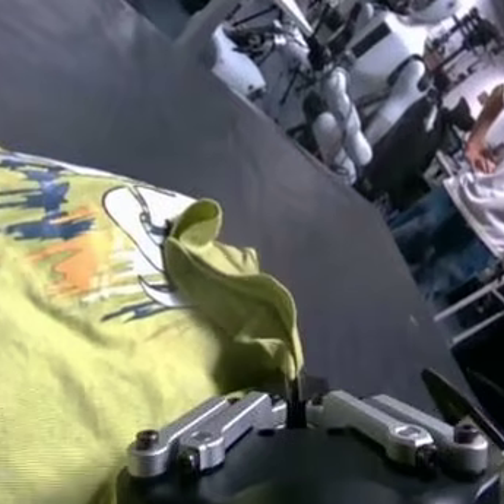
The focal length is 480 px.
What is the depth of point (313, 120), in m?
2.09
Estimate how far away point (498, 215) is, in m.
1.68
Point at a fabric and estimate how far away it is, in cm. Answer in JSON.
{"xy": [449, 256], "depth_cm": 174.2}
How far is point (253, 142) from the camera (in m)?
0.51
